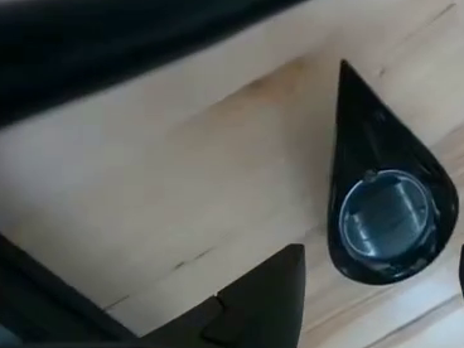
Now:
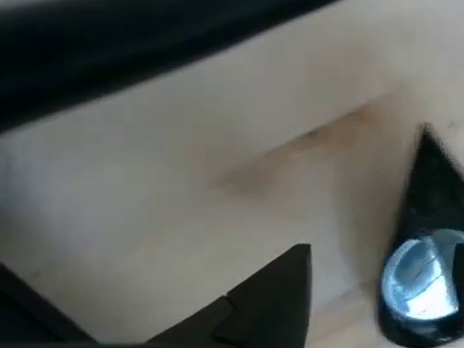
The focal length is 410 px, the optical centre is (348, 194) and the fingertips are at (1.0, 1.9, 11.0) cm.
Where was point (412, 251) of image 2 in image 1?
[359, 191]
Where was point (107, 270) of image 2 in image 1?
[81, 220]
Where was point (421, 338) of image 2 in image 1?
[379, 275]
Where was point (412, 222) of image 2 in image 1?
[355, 164]
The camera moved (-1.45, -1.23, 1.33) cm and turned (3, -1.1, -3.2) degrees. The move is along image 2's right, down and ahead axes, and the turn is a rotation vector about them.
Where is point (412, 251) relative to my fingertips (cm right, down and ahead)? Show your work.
Same point in image 1: (359, 191)
Lens distortion: small
Without the rotation = (359, 191) rotated by (-3, 1.1, 3.2) degrees = (366, 213)
Parallax in x = 366 - 412 = -46 px
Pixels from centre = 366 - 348 = 18 px
Depth = (focal length × move right - pixels from centre × move ahead) / parallax = (410 × (-1.45) - 18 × 1.33) / (-46) = (-594.5 - 23.94) / (-46) = -618.44 / (-46) = 13.4 cm
Right of the camera = (x - centre x) × depth / focal length = (412 - 348) × 13.4 / 410 = 2.1 cm
Down from the camera = (y - centre y) × depth / focal length = (251 - 194) × 13.4 / 410 = 1.9 cm
From the fingertips = (right, down, depth) - fingertips = (2.1, 1.9, 13.4) - (1.0, 1.9, 11.0) = (1.1, 0.0, 2.4) cm
Would the fingertips close on that exact spot? no
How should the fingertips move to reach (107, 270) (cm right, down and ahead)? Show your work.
Same point in image 1: (81, 220)
Lens distortion: small
Without the rotation = (81, 220) rotated by (-3, 1.1, 3.2) degrees = (89, 227)
Parallax in y = 227 - 270 = -43 px
Pixels from centre = 227 - 194 = 33 px
Depth = (focal length × move down - pixels from centre × move ahead) / parallax = (410 × (-1.23) - 33 × 1.33) / (-43) = (-504.3 - 43.89) / (-43) = -548.19 / (-43) = 12.7 cm
Right of the camera = (x - centre x) × depth / focal length = (107 - 348) × 12.7 / 410 = -7.5 cm
Down from the camera = (y - centre y) × depth / focal length = (270 - 194) × 12.7 / 410 = 2.4 cm
From the fingertips = (right, down, depth) - fingertips = (-7.5, 2.4, 12.7) - (1.0, 1.9, 11.0) = (-8.5, 0.5, 1.7) cm
Would the fingertips close on that exact spot? no
